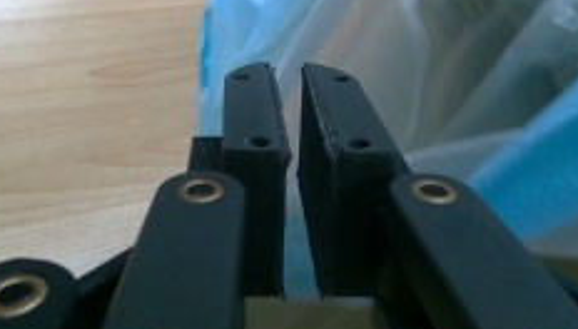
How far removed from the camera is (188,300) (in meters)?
0.059

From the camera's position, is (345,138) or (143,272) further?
(345,138)

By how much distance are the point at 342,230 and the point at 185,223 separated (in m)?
0.027

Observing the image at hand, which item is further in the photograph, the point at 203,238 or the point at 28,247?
the point at 28,247

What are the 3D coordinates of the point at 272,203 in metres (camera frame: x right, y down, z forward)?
(-0.003, 0.006, 0.083)

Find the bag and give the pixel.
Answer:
[497, 16]

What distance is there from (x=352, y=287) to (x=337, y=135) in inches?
0.95

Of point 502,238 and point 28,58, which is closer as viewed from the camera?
point 502,238

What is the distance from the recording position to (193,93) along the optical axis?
0.317 m

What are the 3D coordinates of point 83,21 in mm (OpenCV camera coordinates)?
(-123, -86, 311)

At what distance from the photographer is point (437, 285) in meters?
0.064

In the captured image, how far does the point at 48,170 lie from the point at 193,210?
0.666 feet

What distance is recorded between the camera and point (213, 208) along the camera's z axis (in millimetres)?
71

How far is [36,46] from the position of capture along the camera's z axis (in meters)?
0.284

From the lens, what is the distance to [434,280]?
0.065 metres

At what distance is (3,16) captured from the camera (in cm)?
28.7

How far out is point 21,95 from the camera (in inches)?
10.34
